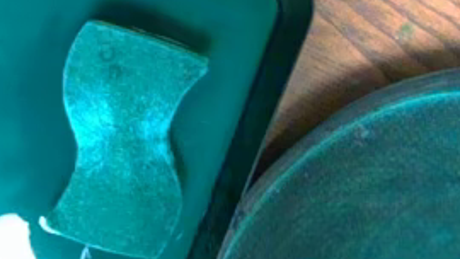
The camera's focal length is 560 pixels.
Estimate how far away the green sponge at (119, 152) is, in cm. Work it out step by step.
Physical size ≈ 11.6 cm
Endpoints: (102, 249), (141, 33)
Size in the image = √((141 − 102)² + (249 − 33)²) = 219 px
Depth = focal length × physical size / size in the image = 560 × 11.6 / 219 = 29.7 cm
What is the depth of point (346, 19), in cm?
32.1
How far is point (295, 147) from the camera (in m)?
0.315
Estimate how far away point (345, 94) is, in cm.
32.9
